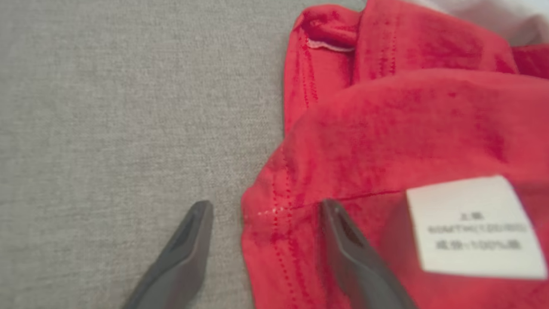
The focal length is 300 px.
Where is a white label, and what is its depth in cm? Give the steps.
Position in the image: (473, 229)
Edges: (416, 243), (531, 224)
Apparent size = √((531 − 416)² + (243 − 224)²) = 117 px
True size ≈ 2.7 cm
Distance from the camera = focal length × true size / apparent size = 300 × 2.7 / 117 = 6.9 cm
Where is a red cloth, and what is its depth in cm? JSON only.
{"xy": [425, 104], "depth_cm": 8.8}
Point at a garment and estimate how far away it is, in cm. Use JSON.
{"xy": [539, 0], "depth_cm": 12.9}
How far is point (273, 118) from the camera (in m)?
0.127
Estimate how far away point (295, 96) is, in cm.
13.1
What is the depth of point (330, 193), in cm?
10.0
